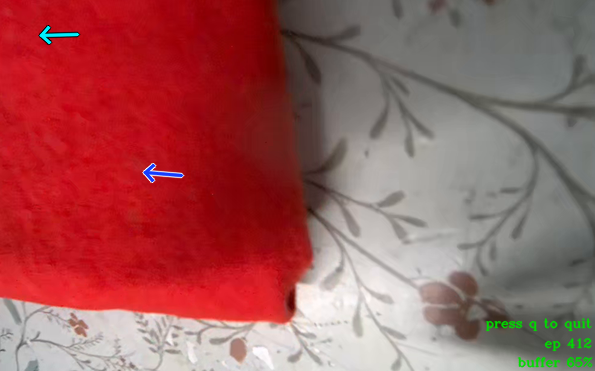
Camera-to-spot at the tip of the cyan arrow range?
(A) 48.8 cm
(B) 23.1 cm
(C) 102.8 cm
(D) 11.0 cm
D
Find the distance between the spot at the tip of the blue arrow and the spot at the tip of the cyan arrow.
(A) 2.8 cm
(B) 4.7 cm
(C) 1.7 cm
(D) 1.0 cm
B
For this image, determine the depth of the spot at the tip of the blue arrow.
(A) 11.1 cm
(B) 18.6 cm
A
